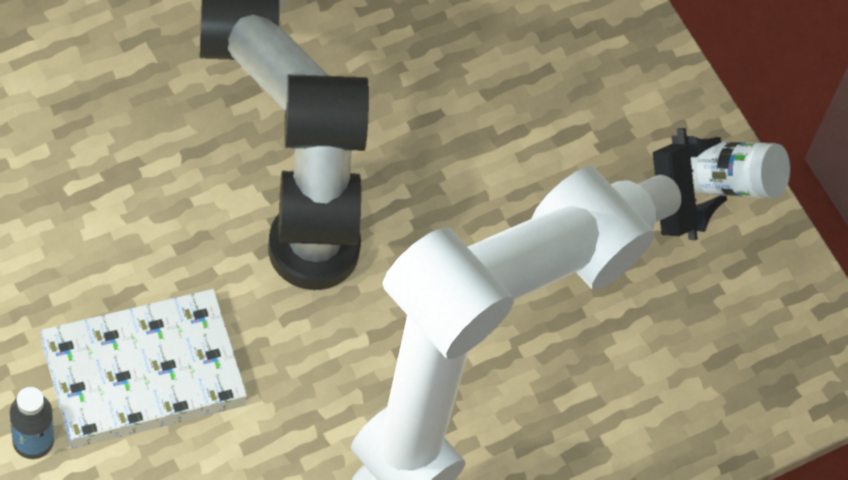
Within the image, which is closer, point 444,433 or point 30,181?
point 444,433

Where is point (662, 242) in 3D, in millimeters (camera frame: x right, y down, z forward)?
(308, 3, 3440)

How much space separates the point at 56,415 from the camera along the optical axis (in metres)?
3.25

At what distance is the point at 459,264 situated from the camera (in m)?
2.67

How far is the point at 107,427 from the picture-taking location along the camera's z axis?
3212 millimetres

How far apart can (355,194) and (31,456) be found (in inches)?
19.77

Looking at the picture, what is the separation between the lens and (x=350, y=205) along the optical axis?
324.3 centimetres

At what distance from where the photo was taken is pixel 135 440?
127.61 inches

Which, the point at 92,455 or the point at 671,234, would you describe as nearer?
the point at 671,234

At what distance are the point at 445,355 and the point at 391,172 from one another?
79.2 cm

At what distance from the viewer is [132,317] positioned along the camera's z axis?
10.767ft

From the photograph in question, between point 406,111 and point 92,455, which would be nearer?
point 92,455

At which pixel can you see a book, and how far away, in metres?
(143, 368), 3.252 metres

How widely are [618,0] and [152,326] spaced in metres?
0.80

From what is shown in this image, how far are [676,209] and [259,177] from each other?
2.201 feet

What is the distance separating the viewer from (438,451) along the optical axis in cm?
301.8

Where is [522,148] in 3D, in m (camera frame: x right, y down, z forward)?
(0.129, -0.119, 3.483)

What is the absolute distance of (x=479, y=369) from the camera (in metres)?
3.33
